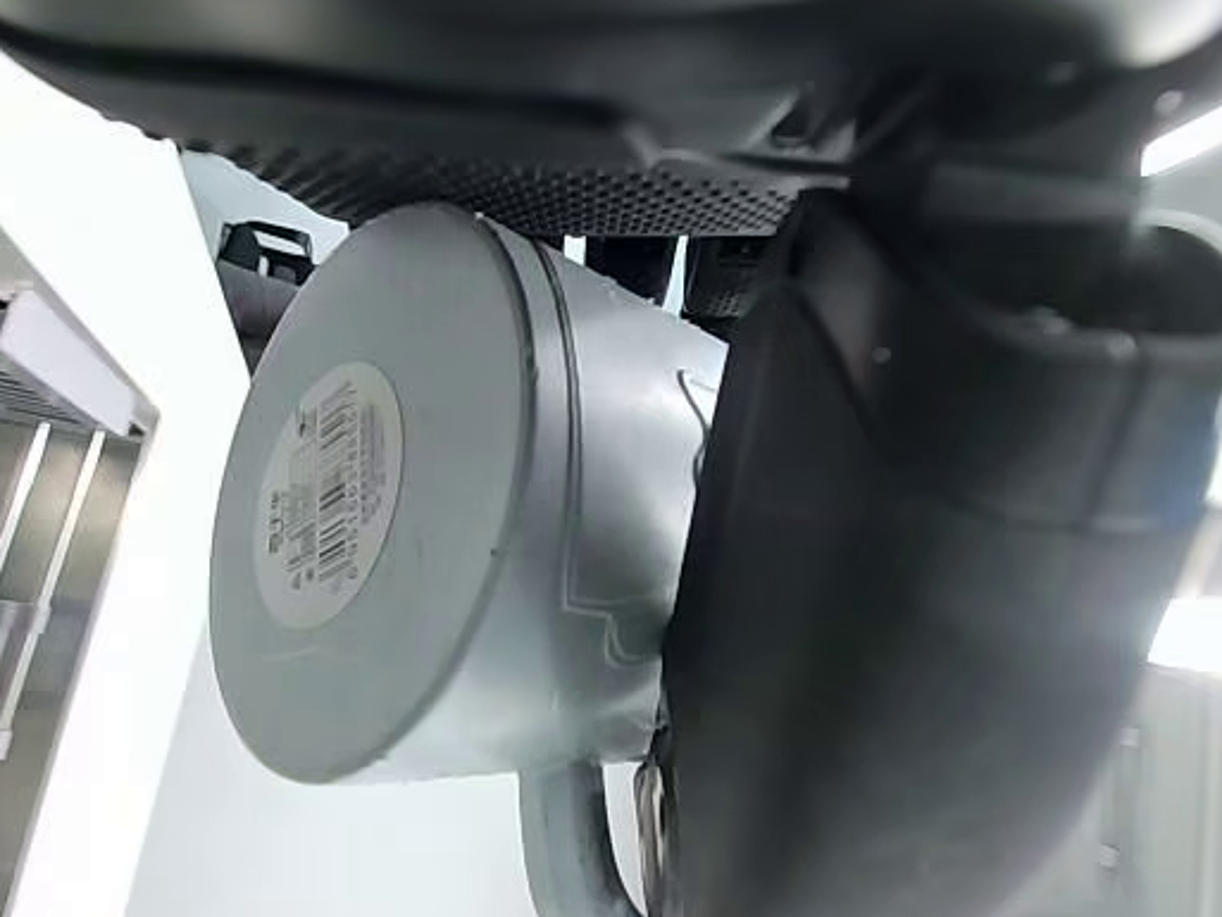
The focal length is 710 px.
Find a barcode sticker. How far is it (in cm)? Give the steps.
Pixel: (334, 475)
Endpoints: (298, 628), (359, 366)
Size in pixels = sqrt((359 - 298)**2 + (628 - 366)**2) = 269 px
Real size ~ 3.3 cm
Distance from the camera = focal length * real size / size in pixels = 710 * 3.3 / 269 = 8.7 cm
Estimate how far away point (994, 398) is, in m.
0.045
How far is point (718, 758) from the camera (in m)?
0.064
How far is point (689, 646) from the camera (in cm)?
6.7
